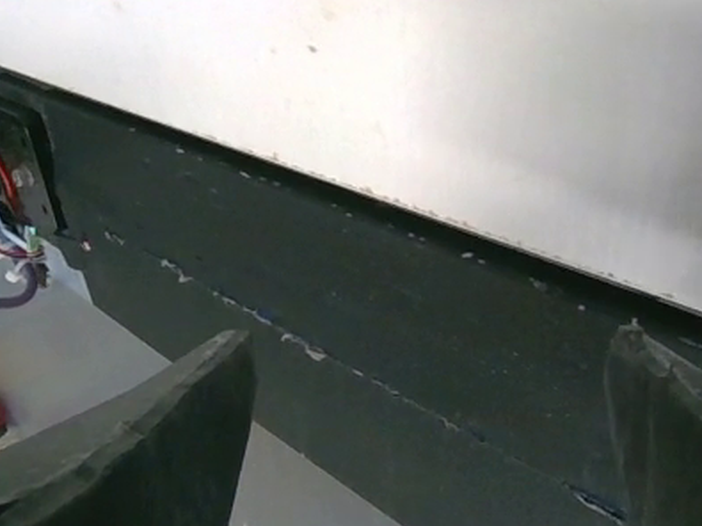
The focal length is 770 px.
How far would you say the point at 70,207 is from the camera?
43.6cm

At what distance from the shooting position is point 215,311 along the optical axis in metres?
0.345

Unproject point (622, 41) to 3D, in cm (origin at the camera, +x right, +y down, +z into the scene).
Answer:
(5.4, -4.4, 14.8)

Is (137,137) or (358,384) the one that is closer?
(358,384)

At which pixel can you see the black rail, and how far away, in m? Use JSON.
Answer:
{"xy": [358, 297], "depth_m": 0.258}

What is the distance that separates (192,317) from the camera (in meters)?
0.365

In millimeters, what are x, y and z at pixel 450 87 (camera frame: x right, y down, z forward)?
(25, -43, 188)

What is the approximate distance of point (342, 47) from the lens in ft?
0.701

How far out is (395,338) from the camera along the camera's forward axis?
9.80 inches

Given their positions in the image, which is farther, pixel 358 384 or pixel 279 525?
pixel 279 525

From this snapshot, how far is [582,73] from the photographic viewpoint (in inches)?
6.23

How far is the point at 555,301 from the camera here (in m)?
0.191

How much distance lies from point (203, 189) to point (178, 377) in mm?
203

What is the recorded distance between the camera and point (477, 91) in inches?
7.17

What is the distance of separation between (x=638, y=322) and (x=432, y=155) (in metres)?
0.069

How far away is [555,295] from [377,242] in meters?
0.066

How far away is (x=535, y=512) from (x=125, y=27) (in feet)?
0.760

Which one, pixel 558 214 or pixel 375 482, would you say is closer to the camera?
pixel 558 214
